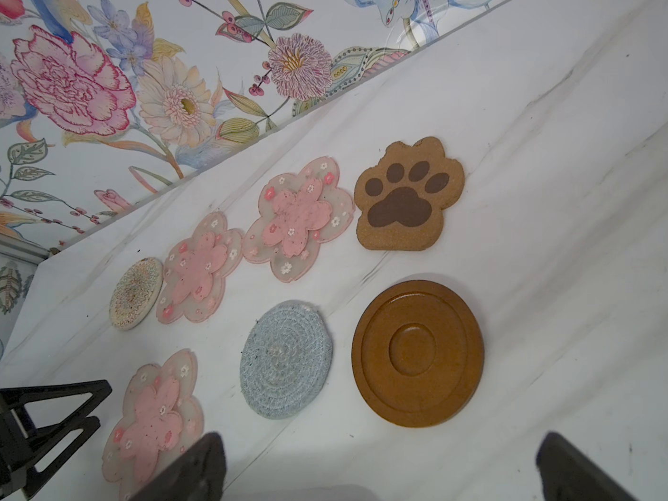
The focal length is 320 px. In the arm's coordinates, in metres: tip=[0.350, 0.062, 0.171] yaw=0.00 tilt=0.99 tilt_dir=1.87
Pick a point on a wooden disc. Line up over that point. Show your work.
Wooden disc: pixel (417, 353)
Where the gripper would land: (468, 442)
Offset right in the image ≈ -0.031 m
Offset up in the image ≈ 0.061 m
Image right, in the arm's axes = (cos(yaw), sin(yaw)) = (cos(0.00), sin(0.00)) = (1.000, 0.000)
Image up, in the arm's axes = (-sin(yaw), cos(yaw)) = (0.000, 1.000)
Move = offset right × image right + offset up × image up = -0.031 × (1.000, 0.000) + 0.061 × (0.000, 1.000) = (-0.031, 0.061) m
Goal = tip + move = (0.350, 0.062) + (-0.031, 0.061) = (0.319, 0.123) m
Length of the move = √((-0.031)² + 0.061²) = 0.068 m
Lined up already (within 0.02 m)? 0.068 ≥ 0.02, so no
